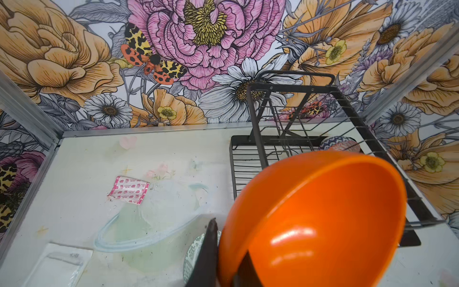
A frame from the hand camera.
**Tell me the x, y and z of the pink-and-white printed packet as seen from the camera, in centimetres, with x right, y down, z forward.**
(-24.9, 12.8, 42.9)

